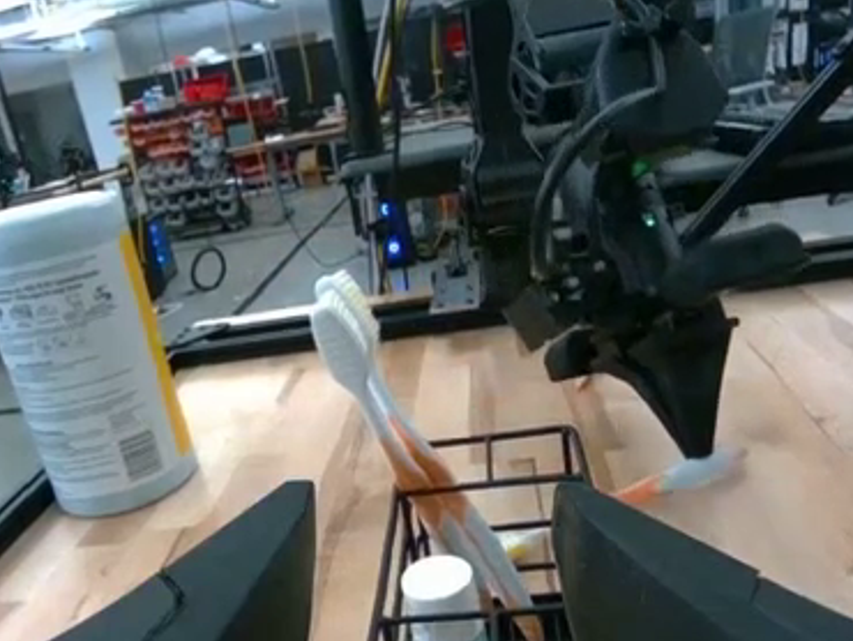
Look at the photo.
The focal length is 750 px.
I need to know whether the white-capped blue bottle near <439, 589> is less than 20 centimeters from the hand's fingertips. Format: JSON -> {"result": true}
